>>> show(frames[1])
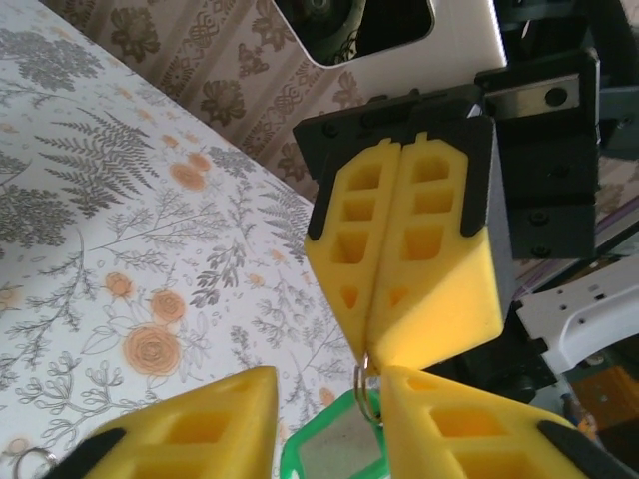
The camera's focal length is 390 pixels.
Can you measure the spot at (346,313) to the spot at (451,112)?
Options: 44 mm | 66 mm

66 mm

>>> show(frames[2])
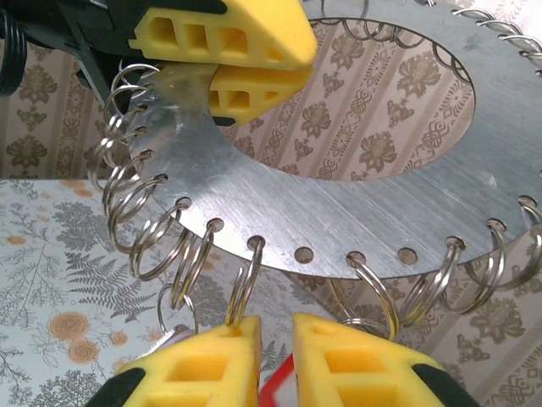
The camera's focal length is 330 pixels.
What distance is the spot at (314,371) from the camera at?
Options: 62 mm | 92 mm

62 mm

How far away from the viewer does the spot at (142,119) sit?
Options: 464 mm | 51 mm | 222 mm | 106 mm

106 mm

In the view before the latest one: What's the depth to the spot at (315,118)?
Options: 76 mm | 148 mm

148 mm

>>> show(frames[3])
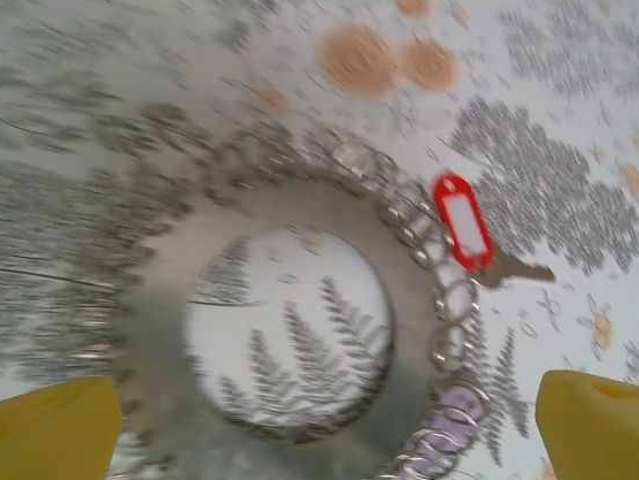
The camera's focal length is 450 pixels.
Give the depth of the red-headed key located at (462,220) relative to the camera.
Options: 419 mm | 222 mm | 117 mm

222 mm

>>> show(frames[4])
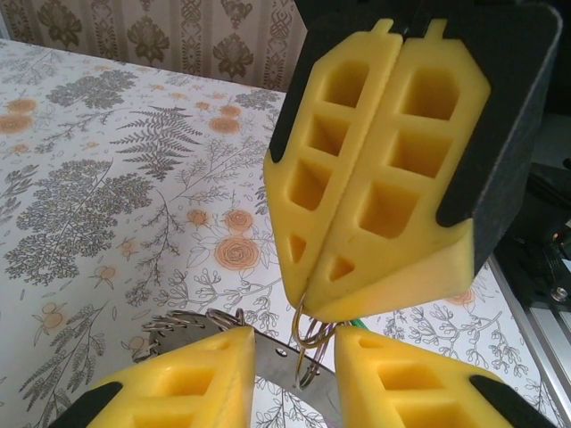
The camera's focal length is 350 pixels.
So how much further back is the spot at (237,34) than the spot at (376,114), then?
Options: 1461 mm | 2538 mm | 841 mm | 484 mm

484 mm

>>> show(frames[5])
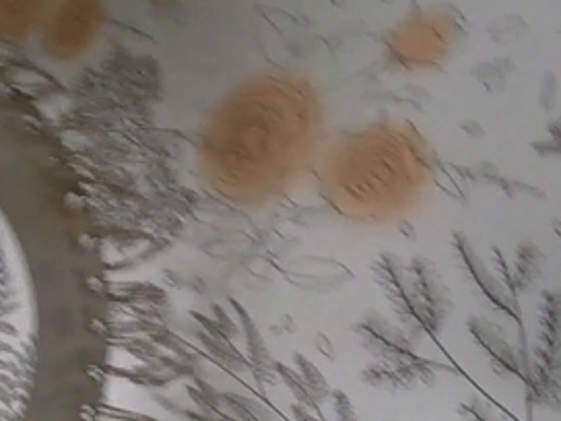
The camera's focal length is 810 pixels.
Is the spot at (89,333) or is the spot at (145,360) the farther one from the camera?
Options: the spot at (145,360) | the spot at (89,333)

the spot at (145,360)

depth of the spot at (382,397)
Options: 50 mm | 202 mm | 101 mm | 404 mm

202 mm

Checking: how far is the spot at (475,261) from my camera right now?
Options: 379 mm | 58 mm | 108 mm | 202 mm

202 mm

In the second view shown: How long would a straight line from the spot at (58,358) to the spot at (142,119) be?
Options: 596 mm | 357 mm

357 mm

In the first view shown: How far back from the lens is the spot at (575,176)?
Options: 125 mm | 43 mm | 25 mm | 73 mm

125 mm

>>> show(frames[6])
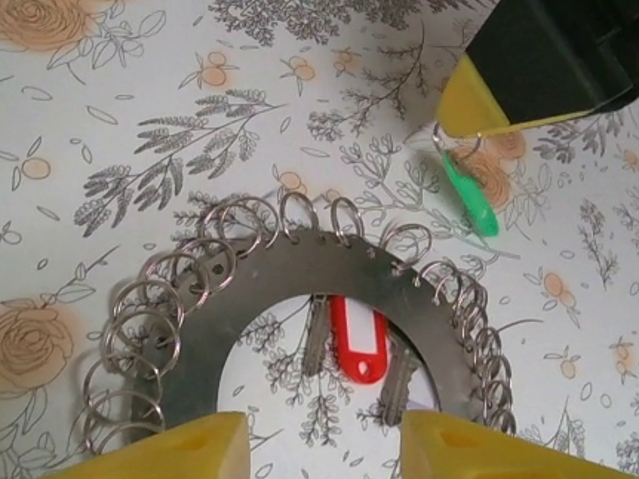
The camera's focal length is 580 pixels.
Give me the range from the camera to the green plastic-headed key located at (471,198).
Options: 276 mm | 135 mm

276 mm

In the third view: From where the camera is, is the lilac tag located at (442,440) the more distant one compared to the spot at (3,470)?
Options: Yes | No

Yes

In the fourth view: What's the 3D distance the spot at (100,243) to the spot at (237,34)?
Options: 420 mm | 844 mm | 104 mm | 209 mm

420 mm

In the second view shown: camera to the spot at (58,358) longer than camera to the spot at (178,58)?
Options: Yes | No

Yes

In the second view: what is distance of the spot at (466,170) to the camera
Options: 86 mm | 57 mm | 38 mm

86 mm

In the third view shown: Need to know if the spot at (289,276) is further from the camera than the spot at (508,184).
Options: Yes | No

No

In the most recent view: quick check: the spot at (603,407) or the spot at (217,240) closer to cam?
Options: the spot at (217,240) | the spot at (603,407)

the spot at (217,240)

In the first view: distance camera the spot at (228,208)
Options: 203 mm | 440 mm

440 mm

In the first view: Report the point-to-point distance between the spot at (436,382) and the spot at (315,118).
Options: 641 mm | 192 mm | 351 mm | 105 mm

105 mm

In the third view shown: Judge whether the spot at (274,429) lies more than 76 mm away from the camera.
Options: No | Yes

Yes

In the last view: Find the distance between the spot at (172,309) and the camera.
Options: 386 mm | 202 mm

202 mm

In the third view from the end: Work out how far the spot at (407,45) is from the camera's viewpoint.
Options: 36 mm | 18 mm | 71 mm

71 mm

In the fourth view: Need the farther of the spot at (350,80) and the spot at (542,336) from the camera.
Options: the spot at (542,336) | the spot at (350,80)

the spot at (542,336)

